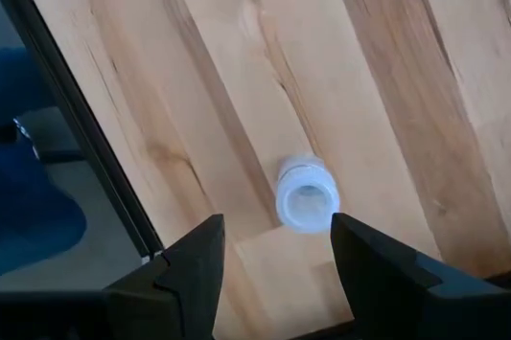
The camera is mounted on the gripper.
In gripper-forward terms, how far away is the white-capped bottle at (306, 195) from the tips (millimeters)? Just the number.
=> 44
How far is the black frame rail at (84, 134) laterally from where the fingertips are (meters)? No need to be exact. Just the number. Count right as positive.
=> -0.13
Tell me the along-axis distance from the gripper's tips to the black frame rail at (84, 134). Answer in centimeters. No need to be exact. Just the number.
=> 12
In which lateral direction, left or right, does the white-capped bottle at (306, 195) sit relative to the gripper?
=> right
